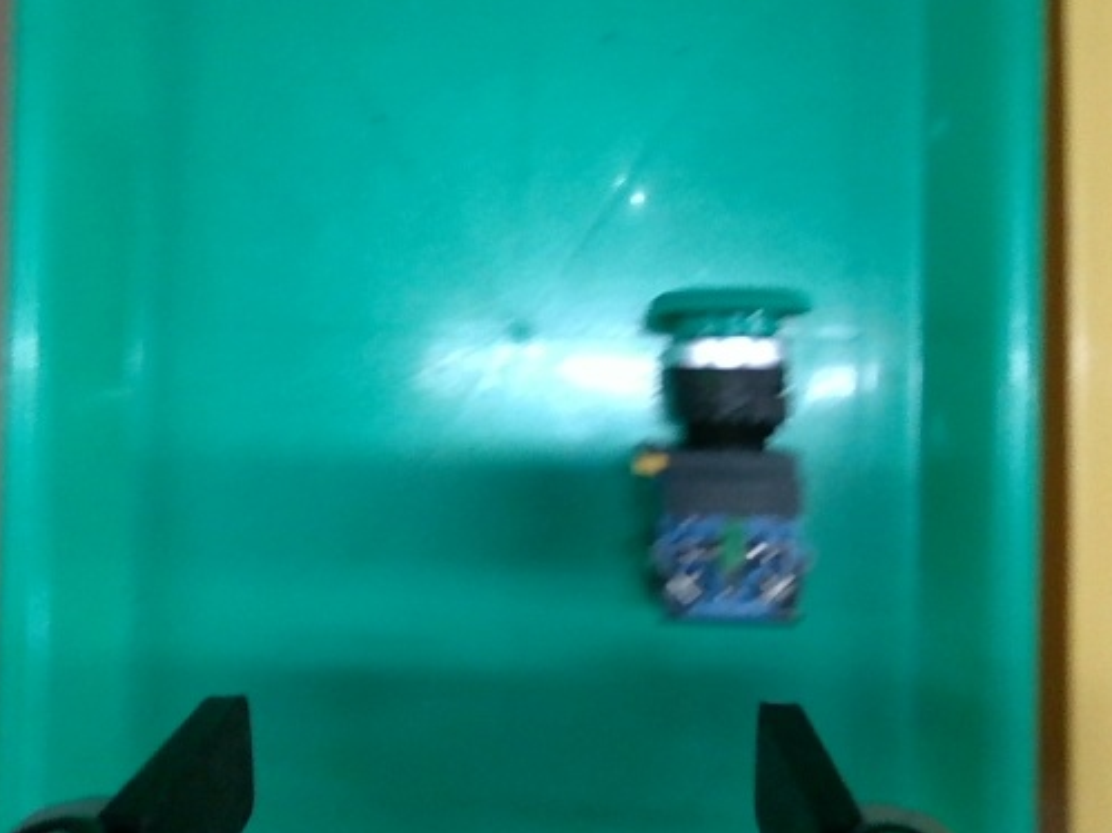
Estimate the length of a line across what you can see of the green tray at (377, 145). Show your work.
Real size ≈ 24.8 cm
Edge pixels: (5, 403), (1035, 409)
Apparent size = √((1035 - 5)² + (409 - 403)²) = 1030 px
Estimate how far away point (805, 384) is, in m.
0.229
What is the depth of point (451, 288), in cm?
23.2
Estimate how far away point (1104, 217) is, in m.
0.199
